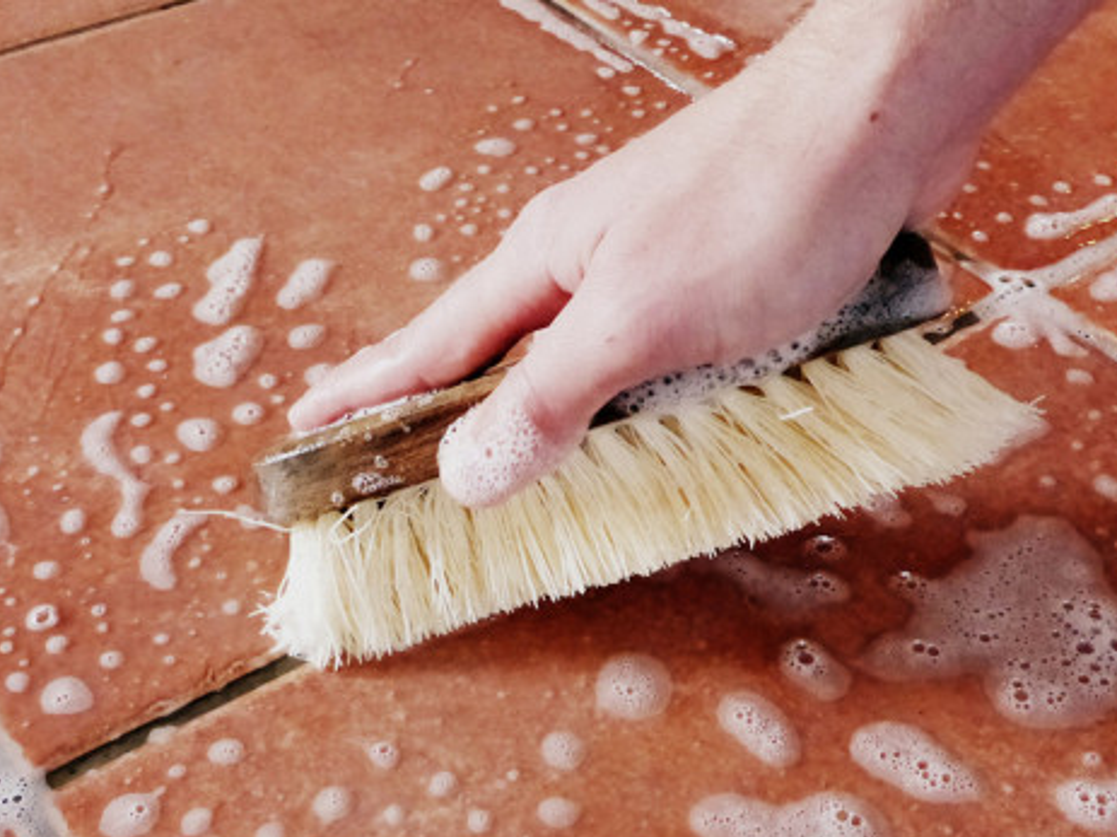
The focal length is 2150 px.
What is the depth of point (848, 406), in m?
0.560
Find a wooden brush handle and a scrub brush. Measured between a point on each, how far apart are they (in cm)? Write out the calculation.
Wooden brush handle: pixel (428, 418), depth ≈ 54.4 cm
Scrub brush: pixel (626, 473), depth ≈ 56.0 cm
Gap across the image ≈ 5.3 cm
Depth gap = 56.0 − 54.4 = 1.6 cm
Straight-line distance = √(gap across the image² + depth gap²) = √(5.3² + 1.6²) = 5.5 cm
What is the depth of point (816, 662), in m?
0.562
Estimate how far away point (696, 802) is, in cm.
53.8
